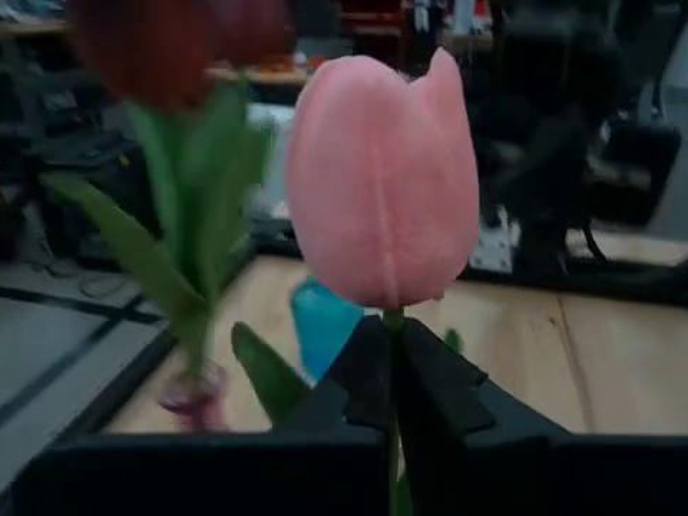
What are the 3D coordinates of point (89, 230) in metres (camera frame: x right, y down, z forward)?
(-1.166, -0.128, 2.145)

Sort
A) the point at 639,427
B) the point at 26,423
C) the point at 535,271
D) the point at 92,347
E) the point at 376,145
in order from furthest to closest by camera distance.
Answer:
the point at 92,347 → the point at 26,423 → the point at 535,271 → the point at 639,427 → the point at 376,145

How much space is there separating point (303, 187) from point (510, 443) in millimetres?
59

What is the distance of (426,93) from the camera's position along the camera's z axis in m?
0.091

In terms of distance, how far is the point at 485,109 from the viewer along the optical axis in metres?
0.308

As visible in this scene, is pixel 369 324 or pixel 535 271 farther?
pixel 535 271

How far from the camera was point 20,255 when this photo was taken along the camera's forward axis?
2.301 meters

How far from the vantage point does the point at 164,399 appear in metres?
0.219

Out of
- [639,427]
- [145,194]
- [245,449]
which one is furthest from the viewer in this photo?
[145,194]

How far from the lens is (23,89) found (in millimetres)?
2837

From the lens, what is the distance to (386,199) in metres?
0.085

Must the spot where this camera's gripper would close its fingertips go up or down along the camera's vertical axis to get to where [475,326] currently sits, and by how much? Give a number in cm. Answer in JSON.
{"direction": "down", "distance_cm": 5.2}

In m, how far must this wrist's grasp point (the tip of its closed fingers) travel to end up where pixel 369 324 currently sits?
0.013

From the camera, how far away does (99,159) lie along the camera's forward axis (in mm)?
1967

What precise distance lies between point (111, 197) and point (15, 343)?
0.690 metres

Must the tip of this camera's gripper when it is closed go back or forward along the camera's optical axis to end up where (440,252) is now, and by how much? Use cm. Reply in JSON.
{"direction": "back", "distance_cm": 2.0}

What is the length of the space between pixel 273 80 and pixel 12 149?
161.7 centimetres

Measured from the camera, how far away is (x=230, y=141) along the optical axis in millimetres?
177

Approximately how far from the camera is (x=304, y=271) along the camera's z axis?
59.0cm

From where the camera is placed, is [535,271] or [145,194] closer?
[535,271]

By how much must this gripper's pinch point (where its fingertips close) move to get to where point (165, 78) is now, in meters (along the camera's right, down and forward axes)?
(-0.056, -0.064, 0.004)

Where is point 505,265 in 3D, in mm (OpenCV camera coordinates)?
(195, 10, 556)

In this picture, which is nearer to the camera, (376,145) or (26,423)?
(376,145)

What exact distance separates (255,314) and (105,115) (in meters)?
3.328

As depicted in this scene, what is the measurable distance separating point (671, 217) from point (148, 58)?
3.156 m

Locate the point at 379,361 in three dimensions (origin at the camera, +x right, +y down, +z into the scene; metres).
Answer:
(0.006, 0.018, 0.080)
